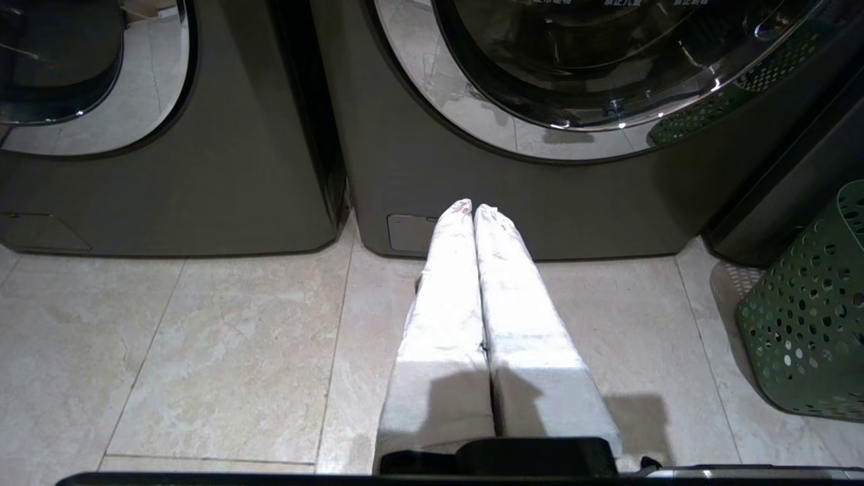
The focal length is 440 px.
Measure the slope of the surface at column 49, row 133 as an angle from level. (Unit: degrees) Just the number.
88

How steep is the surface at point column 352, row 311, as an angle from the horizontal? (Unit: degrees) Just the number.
0

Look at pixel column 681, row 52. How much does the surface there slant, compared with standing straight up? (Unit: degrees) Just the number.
4

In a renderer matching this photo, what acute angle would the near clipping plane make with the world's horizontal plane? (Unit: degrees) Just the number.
35

